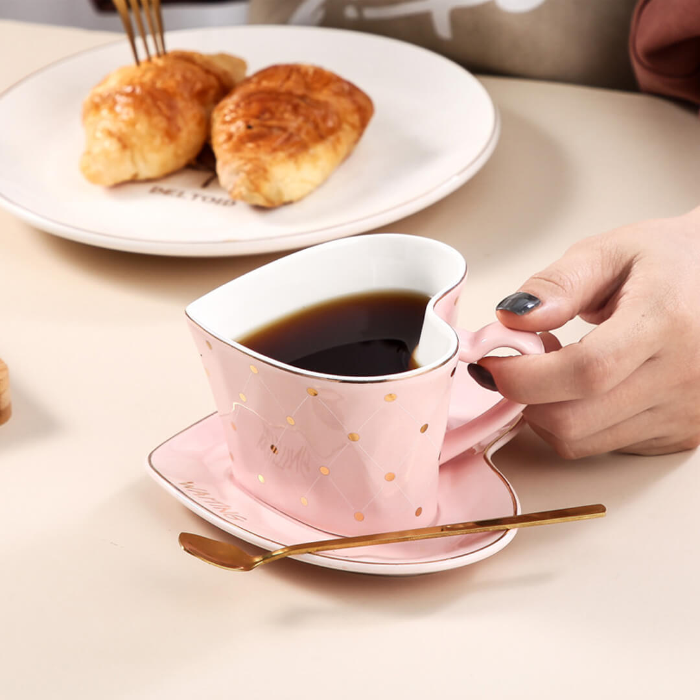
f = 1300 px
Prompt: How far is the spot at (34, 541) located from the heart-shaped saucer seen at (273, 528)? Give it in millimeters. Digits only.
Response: 81

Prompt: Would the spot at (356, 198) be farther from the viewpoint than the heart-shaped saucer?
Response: yes

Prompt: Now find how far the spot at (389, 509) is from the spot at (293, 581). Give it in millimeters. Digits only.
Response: 38

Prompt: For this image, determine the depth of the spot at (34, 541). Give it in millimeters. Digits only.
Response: 425

